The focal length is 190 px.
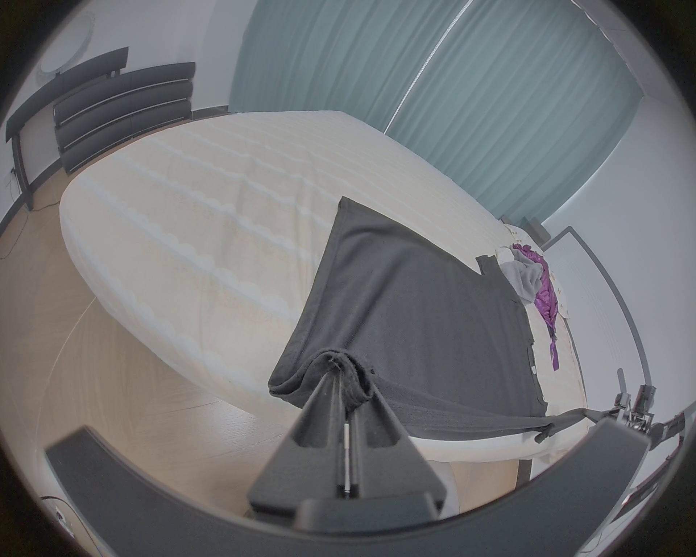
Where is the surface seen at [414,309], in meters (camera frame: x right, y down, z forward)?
(0.091, 0.042, 0.246)

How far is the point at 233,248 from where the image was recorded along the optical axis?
19.2 centimetres

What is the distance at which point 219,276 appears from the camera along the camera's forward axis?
0.558ft

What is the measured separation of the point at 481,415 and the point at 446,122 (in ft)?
5.758

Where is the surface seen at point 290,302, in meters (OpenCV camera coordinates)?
(-0.059, 0.026, 0.191)

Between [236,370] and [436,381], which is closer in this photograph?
[236,370]

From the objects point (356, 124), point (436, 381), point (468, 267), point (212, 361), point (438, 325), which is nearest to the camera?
point (212, 361)

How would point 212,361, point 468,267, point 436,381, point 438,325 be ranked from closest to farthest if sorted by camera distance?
point 212,361 < point 436,381 < point 438,325 < point 468,267

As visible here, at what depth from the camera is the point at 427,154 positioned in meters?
1.316

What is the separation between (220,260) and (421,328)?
25.2 cm

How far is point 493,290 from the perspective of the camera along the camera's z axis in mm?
404

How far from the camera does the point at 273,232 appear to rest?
0.754 ft

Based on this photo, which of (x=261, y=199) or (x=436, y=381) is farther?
(x=261, y=199)

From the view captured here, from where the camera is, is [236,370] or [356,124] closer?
[236,370]

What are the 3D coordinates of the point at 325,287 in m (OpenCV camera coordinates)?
(-0.025, 0.010, 0.216)

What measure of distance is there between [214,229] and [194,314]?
0.105 m

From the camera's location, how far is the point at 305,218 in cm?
27.0

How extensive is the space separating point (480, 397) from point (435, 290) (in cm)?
18.1

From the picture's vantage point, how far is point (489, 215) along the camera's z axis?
3.638ft

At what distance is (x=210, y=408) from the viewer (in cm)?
37.6

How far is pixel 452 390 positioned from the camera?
7.75 inches

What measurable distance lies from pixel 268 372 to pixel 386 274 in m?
0.188

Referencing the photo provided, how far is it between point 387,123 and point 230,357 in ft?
5.792
